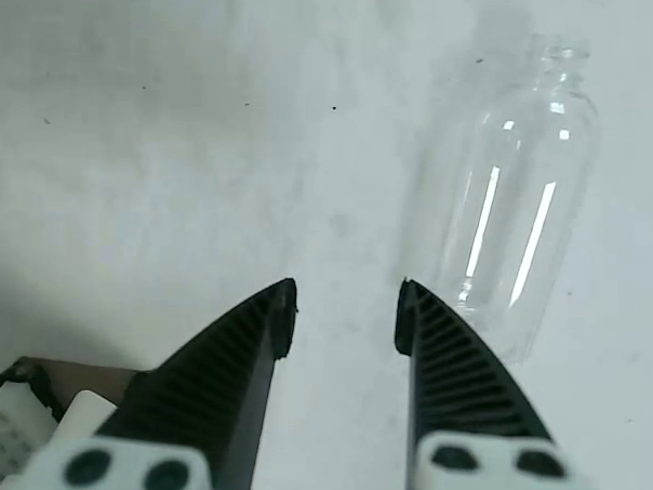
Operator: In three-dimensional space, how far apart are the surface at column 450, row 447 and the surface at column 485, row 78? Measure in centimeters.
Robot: approx. 14.4 cm
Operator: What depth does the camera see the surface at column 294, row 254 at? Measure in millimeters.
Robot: approx. 202 mm
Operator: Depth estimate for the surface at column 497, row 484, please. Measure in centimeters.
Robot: approx. 7.1 cm
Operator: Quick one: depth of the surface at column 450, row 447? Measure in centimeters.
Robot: approx. 7.8 cm
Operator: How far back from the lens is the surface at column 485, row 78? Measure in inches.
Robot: approx. 7.1 in
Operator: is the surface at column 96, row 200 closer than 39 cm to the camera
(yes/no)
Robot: yes
